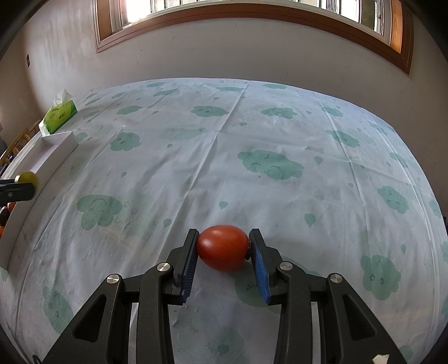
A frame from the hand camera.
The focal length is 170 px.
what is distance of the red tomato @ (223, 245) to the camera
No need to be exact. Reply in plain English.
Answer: The red tomato @ (223, 245) appears at a camera distance of 10 cm.
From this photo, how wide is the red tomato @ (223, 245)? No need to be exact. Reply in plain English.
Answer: The estimated width of the red tomato @ (223, 245) is 3 cm.
